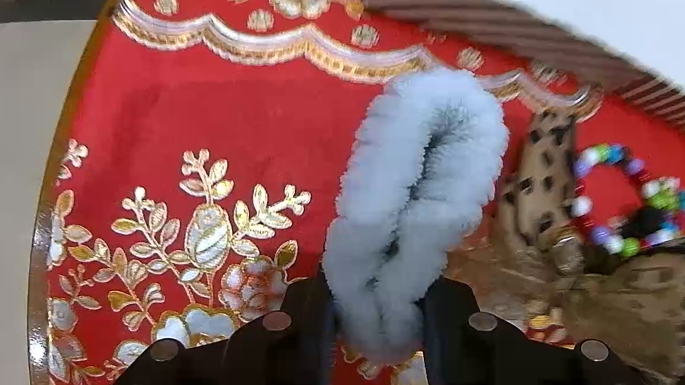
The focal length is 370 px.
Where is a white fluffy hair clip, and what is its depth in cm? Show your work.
Pixel: (422, 172)
Endpoints: (340, 190), (470, 232)
Span in pixels = √((470 - 340)² + (232 - 190)²) = 137 px
Actual span ≈ 4.0 cm
Depth = focal length × actual span / span in pixels = 370 × 4.0 / 137 = 10.8 cm
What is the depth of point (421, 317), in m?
0.098
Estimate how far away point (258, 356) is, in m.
0.067
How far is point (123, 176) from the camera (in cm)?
13.3
